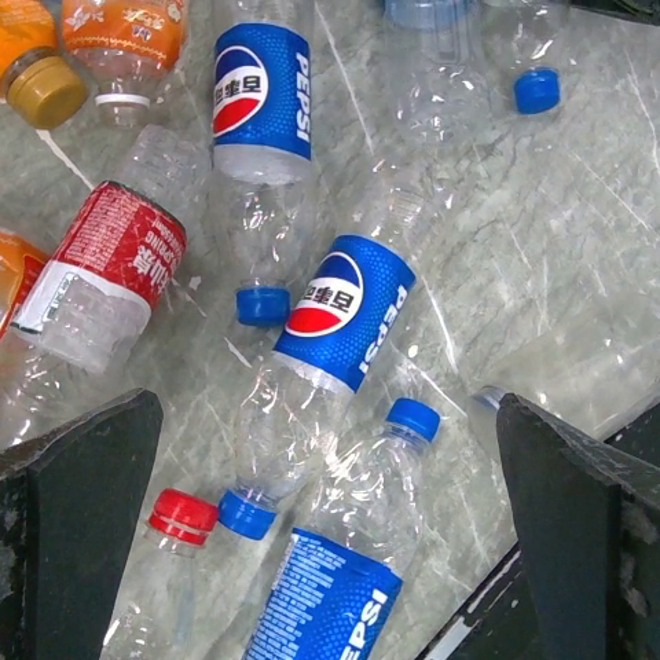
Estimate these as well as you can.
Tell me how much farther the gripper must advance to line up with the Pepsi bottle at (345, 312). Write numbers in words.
Thirteen centimetres.

